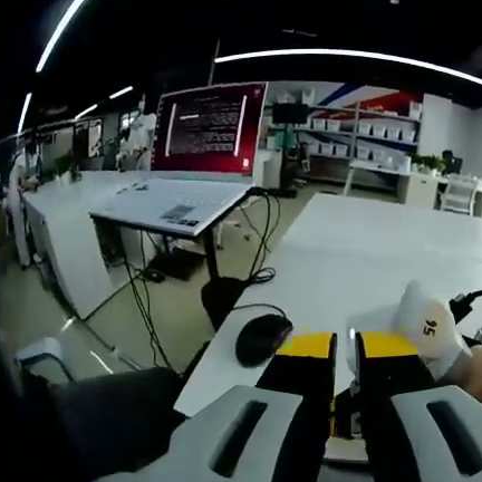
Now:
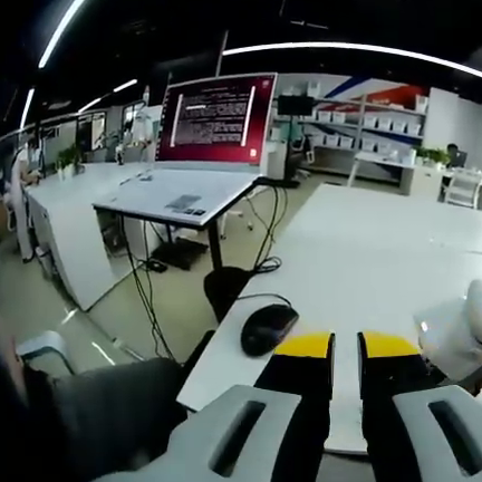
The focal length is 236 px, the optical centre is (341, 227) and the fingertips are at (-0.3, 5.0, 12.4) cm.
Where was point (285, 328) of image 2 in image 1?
[279, 338]
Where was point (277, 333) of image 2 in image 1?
[271, 343]
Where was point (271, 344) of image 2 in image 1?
[265, 354]
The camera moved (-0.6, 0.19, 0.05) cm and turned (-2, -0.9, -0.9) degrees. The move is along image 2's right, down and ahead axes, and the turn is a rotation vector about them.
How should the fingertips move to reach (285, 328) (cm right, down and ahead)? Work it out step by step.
Same point in image 1: (279, 338)
Lens distortion: too large to triangulate
Depth by eye ≈ 32.7 cm
Right of the camera ≈ -8.5 cm
Down from the camera ≈ 15.3 cm
Offset = (right, down, depth) - fingertips = (-8.5, 15.3, 32.7) - (-0.3, 5.0, 12.4) = (-8.2, 10.3, 20.3) cm
Between the fingers? no
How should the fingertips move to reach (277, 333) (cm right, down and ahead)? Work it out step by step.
Same point in image 1: (271, 343)
Lens distortion: too large to triangulate
Depth by eye ≈ 31.4 cm
Right of the camera ≈ -9.4 cm
Down from the camera ≈ 15.5 cm
Offset = (right, down, depth) - fingertips = (-9.4, 15.5, 31.4) - (-0.3, 5.0, 12.4) = (-9.1, 10.5, 19.0) cm
Between the fingers? no
